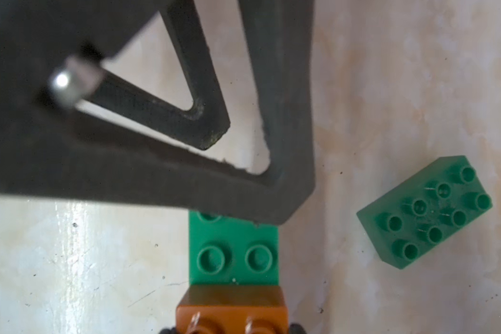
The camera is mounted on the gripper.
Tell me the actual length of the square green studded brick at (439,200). Approximately 6.6 cm
